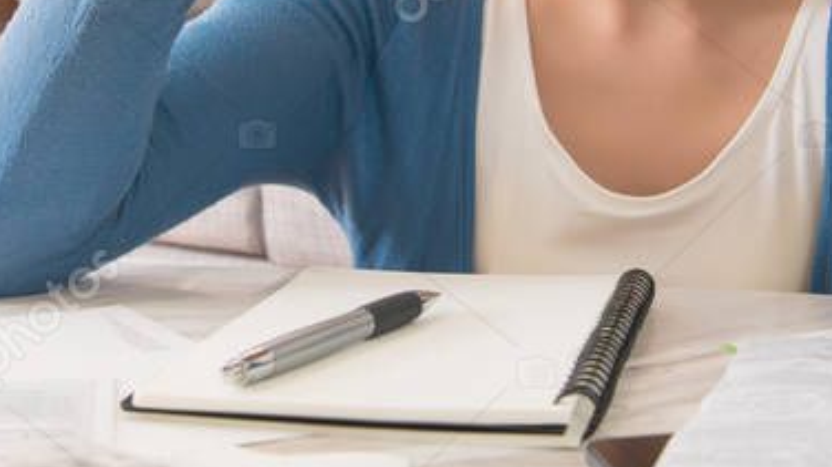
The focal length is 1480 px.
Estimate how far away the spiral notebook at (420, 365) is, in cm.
61.9
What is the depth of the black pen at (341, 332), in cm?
63.7
